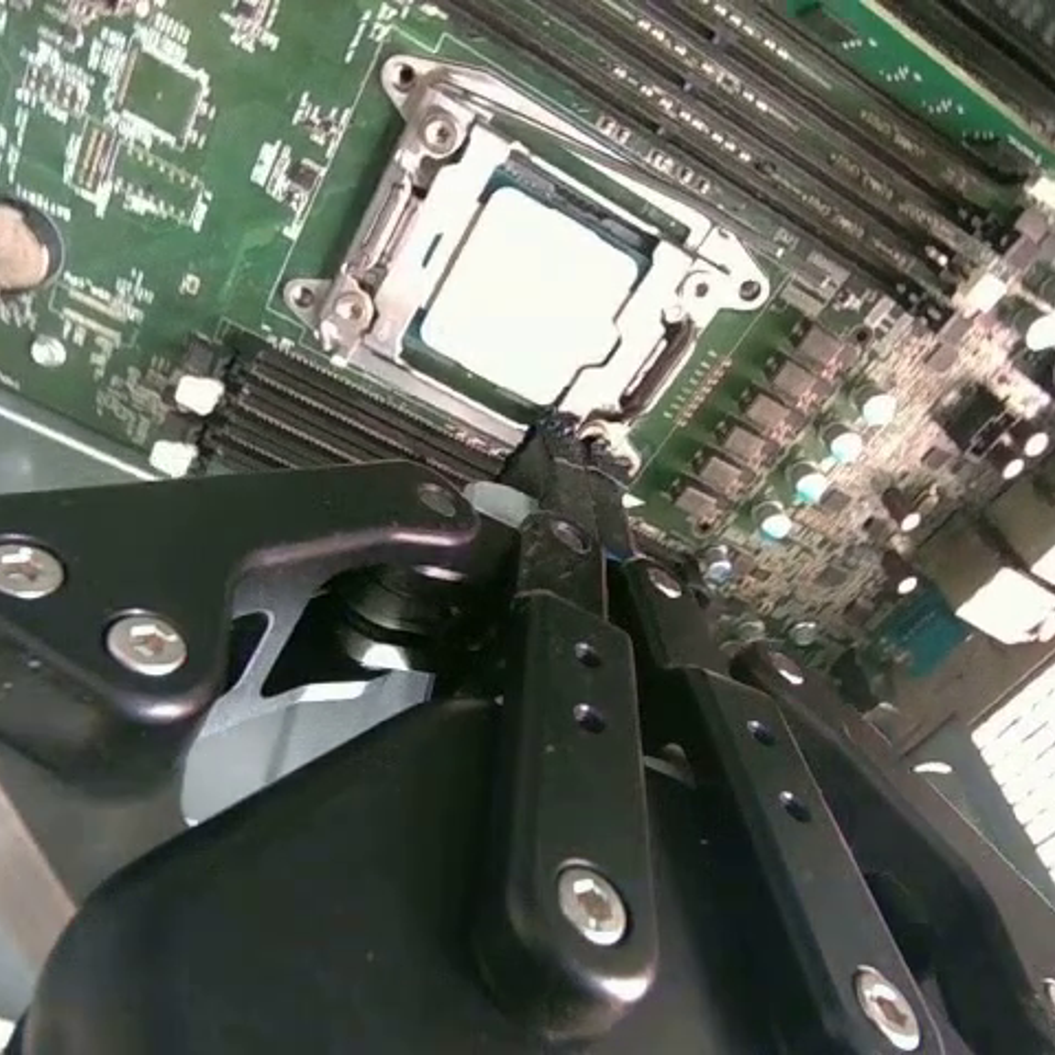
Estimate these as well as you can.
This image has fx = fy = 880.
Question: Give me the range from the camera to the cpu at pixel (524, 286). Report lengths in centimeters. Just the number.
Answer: 20.4

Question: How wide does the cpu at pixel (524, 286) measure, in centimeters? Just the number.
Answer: 4.2

